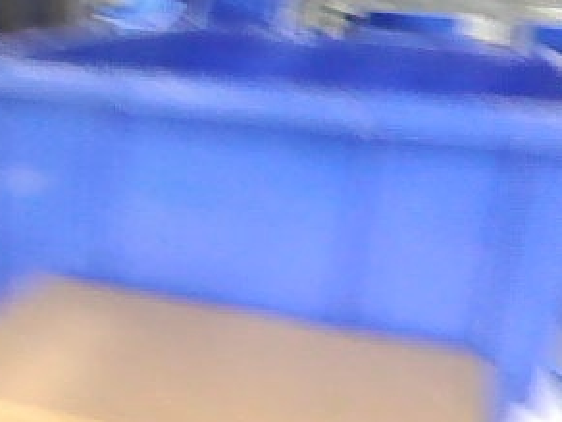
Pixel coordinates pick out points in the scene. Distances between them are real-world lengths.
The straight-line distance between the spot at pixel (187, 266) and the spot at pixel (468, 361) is 5.7 in.
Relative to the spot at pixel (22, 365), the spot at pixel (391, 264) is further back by 3.6 in.
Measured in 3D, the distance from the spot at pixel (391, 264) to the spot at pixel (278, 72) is 17.8 in.
